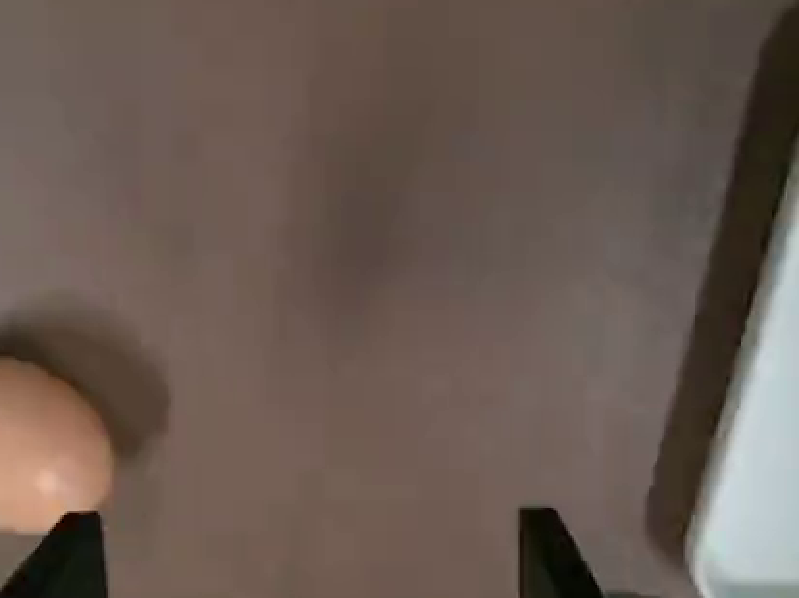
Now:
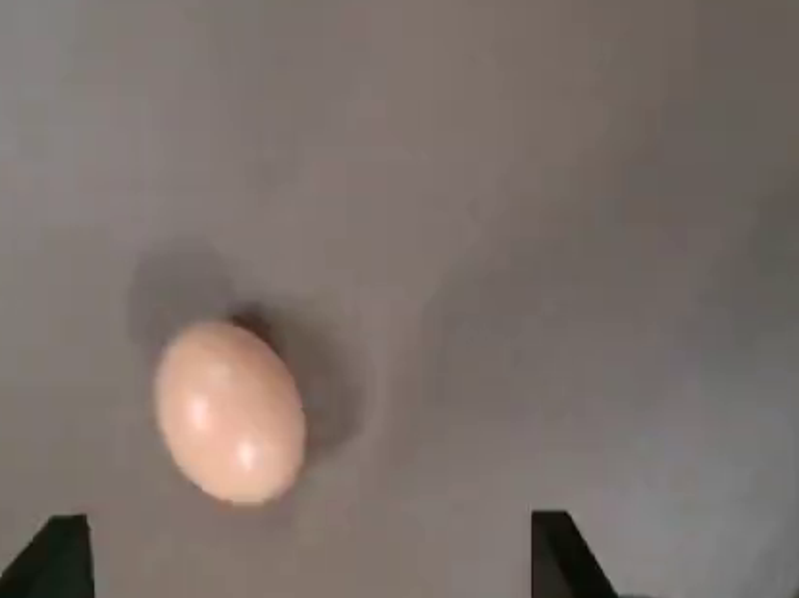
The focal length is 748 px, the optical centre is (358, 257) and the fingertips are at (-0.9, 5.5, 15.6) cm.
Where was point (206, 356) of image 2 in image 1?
out of view
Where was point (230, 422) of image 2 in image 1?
[12, 458]
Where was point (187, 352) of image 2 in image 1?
out of view
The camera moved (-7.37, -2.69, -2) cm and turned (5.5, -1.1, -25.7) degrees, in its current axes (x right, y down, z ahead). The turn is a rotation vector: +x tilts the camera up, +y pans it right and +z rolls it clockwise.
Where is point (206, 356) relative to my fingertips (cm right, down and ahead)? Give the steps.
Match in image 1: out of view, so can't triangulate
Depth ~ 22.3 cm
Right of the camera = (x - centre x) * depth / focal length = (206 - 358) * 22.3 / 748 = -4.5 cm
Down from the camera = (y - centre y) * depth / focal length = (356 - 257) * 22.3 / 748 = 3.0 cm
Offset = (right, down, depth) - fingertips = (-4.5, 3.0, 22.3) - (-0.9, 5.5, 15.6) = (-3.6, -2.5, 6.7) cm
Is that point where the fingertips would close? no
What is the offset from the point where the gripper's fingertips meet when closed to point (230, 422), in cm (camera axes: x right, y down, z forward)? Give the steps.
Match in image 1: (12, 458)
Lens distortion: small
Without the rotation = (12, 458) rotated by (-5.5, 1.1, 25.7) degrees = (-47, 361)
Parallax in x = -47 - 230 = -277 px
Pixels from centre = -47 - 358 = -405 px
Depth = (focal length * move right - pixels from centre * move ahead) / parallax = (748 * (-7.37) - (-405) * (-2)) / (-277) = (-5512.76 - 810) / (-277) = -6322.76 / (-277) = 22.8 cm
Right of the camera = (x - centre x) * depth / focal length = (230 - 358) * 22.8 / 748 = -3.9 cm
Down from the camera = (y - centre y) * depth / focal length = (422 - 257) * 22.8 / 748 = 5.0 cm
Offset = (right, down, depth) - fingertips = (-3.9, 5.0, 22.8) - (-0.9, 5.5, 15.6) = (-3.0, -0.5, 7.2) cm
Is that point where the fingertips would close? no
